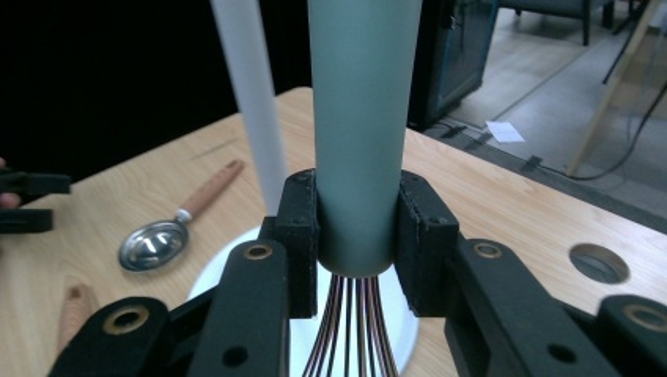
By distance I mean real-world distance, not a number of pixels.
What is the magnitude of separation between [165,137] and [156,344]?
3.973 ft

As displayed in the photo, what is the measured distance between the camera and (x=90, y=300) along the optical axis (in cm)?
33.1

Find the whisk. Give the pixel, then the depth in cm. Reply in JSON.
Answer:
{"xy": [361, 126], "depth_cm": 7.8}

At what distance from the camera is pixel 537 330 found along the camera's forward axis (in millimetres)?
52

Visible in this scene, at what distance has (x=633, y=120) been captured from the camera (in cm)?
161.8

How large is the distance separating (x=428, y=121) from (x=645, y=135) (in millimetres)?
1000

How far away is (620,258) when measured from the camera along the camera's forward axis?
13.13 inches

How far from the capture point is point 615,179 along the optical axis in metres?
1.381

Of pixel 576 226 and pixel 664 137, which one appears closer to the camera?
pixel 576 226

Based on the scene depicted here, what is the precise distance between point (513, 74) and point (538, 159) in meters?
0.939

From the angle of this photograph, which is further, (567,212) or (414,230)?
(567,212)

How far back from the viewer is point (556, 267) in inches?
12.98

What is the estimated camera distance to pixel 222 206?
0.424m

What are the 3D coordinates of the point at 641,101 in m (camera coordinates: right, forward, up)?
(1.033, 1.138, 0.292)

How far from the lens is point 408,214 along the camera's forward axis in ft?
0.276

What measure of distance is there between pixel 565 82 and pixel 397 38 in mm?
2515

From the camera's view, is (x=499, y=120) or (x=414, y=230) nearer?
(x=414, y=230)

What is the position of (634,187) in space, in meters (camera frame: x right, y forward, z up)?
(1.190, 1.337, 0.002)
